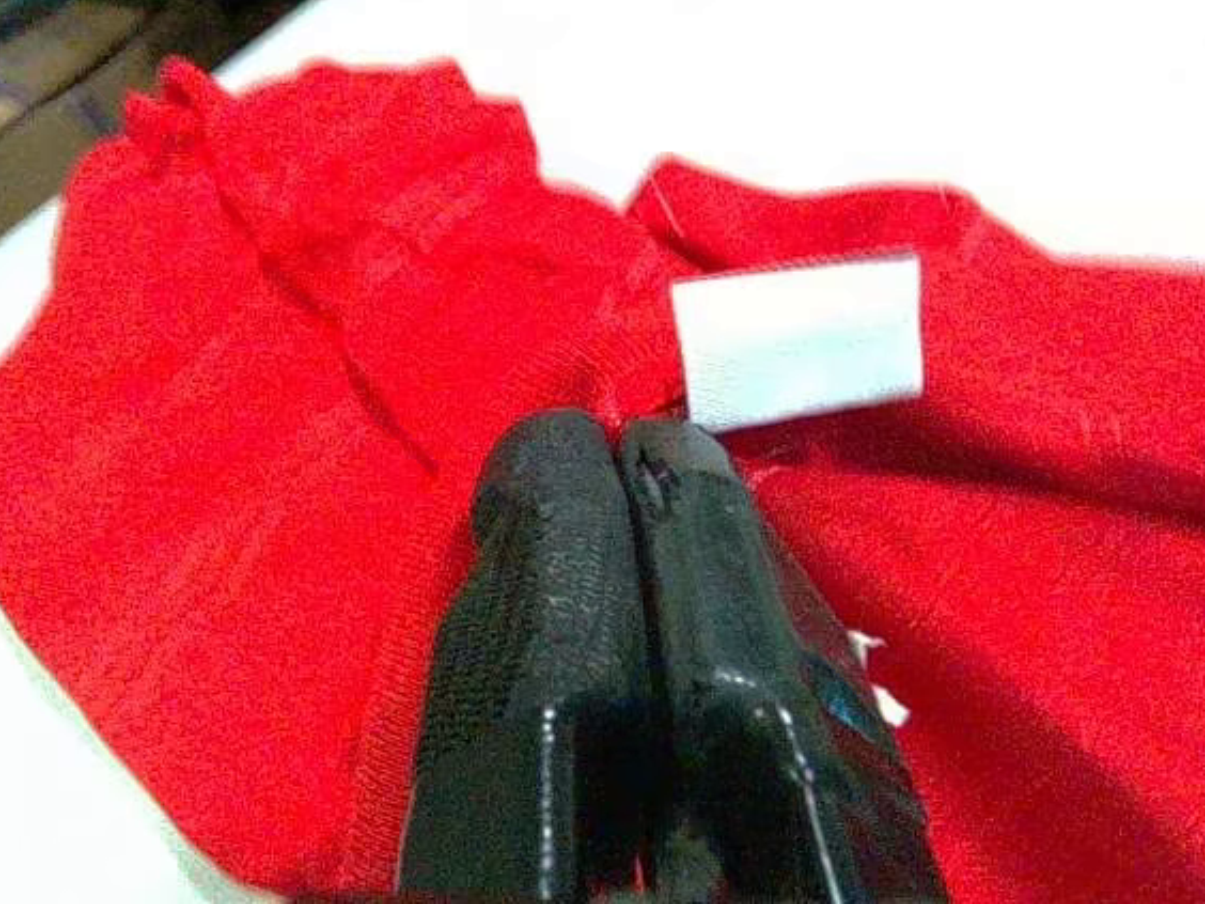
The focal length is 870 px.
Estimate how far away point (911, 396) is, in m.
0.10
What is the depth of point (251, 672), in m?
0.19
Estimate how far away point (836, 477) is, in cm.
10.0
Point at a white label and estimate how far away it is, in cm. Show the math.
Position in the image: (797, 338)
Endpoints: (680, 359), (922, 328)
Span in pixels = √((922 - 680)² + (359 - 328)²) = 244 px
Real span ≈ 2.9 cm
Depth = focal length × real span / span in pixels = 870 × 2.9 / 244 = 10.3 cm
